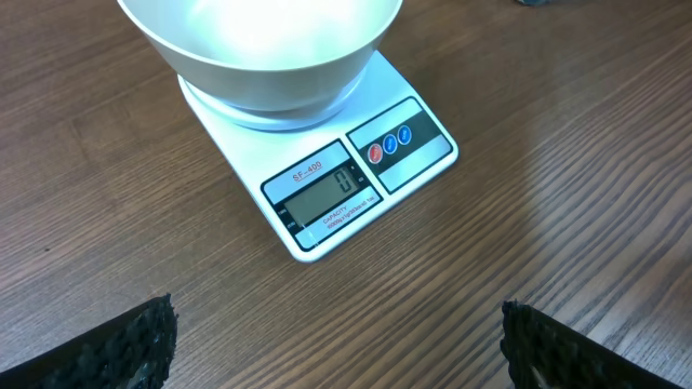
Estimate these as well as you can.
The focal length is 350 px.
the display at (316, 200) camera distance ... 24.0 centimetres
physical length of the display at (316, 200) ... 5.0 centimetres
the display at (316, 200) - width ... 2.0 centimetres
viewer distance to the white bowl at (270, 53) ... 25.8 centimetres
